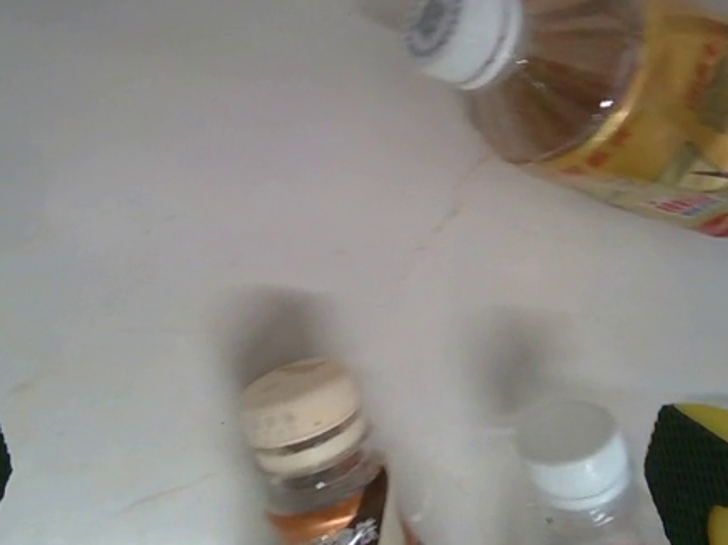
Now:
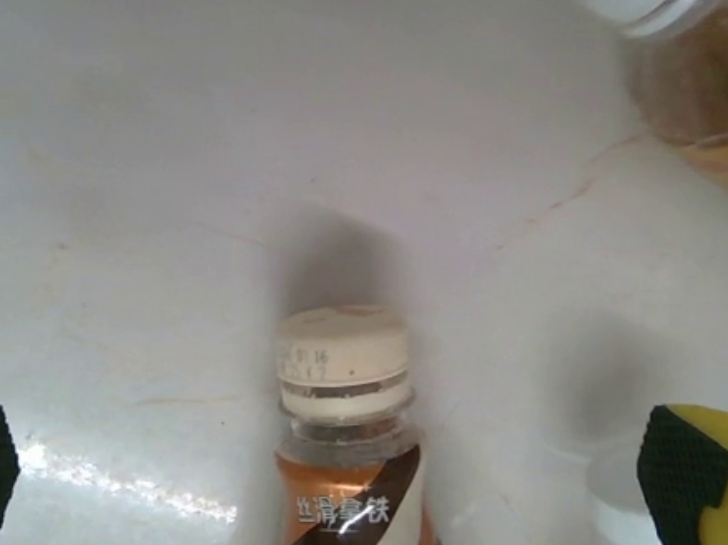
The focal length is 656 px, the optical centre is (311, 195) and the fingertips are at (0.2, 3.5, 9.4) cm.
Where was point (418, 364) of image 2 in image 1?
[363, 396]
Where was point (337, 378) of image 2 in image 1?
[305, 432]
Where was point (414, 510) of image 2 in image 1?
[394, 521]
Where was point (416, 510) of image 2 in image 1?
[396, 521]
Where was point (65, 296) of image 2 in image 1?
[38, 431]
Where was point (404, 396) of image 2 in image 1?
[362, 429]
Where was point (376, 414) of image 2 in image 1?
[344, 452]
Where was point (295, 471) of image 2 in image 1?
[288, 522]
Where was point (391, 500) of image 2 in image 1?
[376, 520]
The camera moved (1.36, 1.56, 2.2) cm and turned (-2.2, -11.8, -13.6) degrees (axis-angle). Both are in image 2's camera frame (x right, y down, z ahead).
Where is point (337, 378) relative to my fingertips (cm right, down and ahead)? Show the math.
Same point in image 1: (305, 432)
Lens distortion: small
Corrected for the turn = (305, 432) rotated by (2.2, 11.8, 13.6) degrees = (387, 414)
Disparity in x = 387 - 337 = 50 px
Pixels from centre = 387 - 311 = 76 px
Depth = (focal length * move right - pixels from centre * move ahead) / disparity = (656 * 1.36 - 76 * 2.2) / 50 = (892.16 - 167.2) / 50 = 724.96 / 50 = 14.5 cm
Right of the camera = (x - centre x) * depth / focal length = (337 - 311) * 14.5 / 656 = 0.6 cm
Down from the camera = (y - centre y) * depth / focal length = (378 - 195) * 14.5 / 656 = 4.0 cm
From the fingertips = (right, down, depth) - fingertips = (0.6, 4.0, 14.5) - (0.2, 3.5, 9.4) = (0.4, 0.5, 5.1) cm
Is that point where the fingertips would close? no
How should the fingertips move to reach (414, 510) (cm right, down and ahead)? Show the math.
Same point in image 1: (394, 521)
Lens distortion: small
Corrected for the turn = (394, 521) rotated by (2.2, 11.8, 13.6) degrees = (453, 528)
Disparity in x = 453 - 414 = 39 px
Pixels from centre = 453 - 311 = 142 px
Depth = (focal length * move right - pixels from centre * move ahead) / disparity = (656 * 1.36 - 142 * 2.2) / 39 = (892.16 - 312.4) / 39 = 579.76 / 39 = 14.9 cm
Right of the camera = (x - centre x) * depth / focal length = (414 - 311) * 14.9 / 656 = 2.3 cm
Down from the camera = (y - centre y) * depth / focal length = (510 - 195) * 14.9 / 656 = 7.2 cm
From the fingertips = (right, down, depth) - fingertips = (2.3, 7.2, 14.9) - (0.2, 3.5, 9.4) = (2.1, 3.7, 5.5) cm
Is that point where the fingertips would close? no
